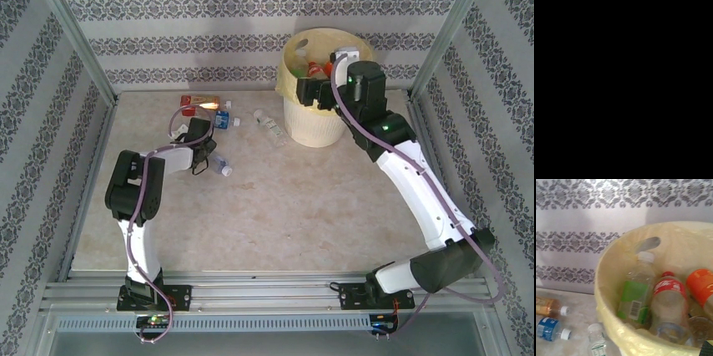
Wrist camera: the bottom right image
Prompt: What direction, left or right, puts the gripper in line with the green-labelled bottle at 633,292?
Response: Pretty sure it's right.

